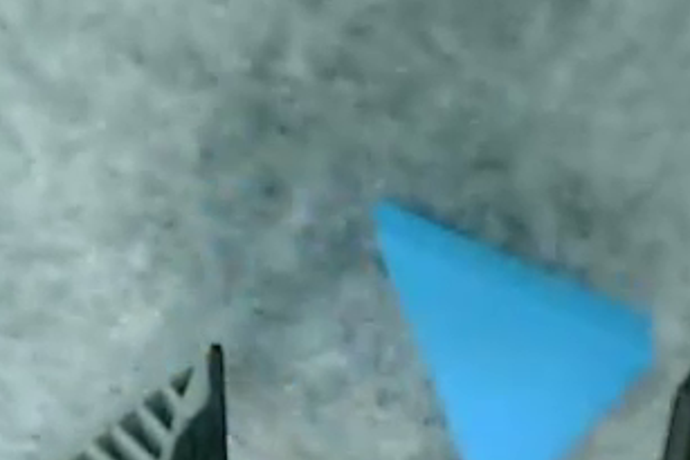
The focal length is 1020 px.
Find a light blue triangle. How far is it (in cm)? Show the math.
Pixel: (513, 353)
Edges: (427, 370), (611, 298)
Size in pixels = √((611 − 427)² + (370 − 298)²) = 198 px
Physical size ≈ 2.0 cm
Distance from the camera = focal length × physical size / size in pixels = 1020 × 2.0 / 198 = 10.3 cm
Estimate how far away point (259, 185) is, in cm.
9.6
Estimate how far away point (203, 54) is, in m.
0.087
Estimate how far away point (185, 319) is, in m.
0.106
